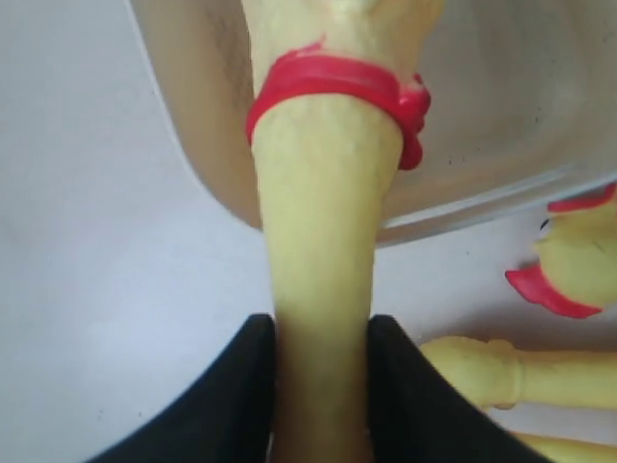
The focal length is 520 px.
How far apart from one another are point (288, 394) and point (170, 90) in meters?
0.104

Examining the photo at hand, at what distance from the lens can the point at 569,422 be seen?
28.8cm

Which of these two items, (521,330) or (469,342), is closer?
(469,342)

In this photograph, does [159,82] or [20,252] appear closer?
[159,82]

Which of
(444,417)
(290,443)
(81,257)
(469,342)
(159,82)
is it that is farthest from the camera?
(81,257)

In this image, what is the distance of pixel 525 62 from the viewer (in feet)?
0.909

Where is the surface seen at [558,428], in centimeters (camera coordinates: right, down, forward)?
(13.5, 10.6, 29.0)

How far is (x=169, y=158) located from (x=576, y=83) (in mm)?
234

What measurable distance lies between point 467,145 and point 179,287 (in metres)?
0.192

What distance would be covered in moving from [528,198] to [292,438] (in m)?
0.097

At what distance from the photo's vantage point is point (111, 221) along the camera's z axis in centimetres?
33.8

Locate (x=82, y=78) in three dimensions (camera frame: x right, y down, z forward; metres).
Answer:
(-0.143, -0.097, 0.335)

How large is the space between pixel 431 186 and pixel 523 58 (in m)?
0.083

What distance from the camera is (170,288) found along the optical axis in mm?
332

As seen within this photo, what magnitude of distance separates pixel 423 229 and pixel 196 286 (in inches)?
7.94

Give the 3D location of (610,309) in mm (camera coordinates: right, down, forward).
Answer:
(159, 41, 280)

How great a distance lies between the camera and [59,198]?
344 millimetres

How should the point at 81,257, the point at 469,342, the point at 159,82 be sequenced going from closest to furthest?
the point at 159,82, the point at 469,342, the point at 81,257

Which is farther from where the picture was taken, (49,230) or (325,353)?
(49,230)

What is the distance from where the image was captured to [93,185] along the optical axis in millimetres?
339

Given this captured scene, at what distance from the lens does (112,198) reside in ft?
1.104

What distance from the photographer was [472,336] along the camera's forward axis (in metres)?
0.296

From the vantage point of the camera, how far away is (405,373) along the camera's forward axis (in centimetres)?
9.0
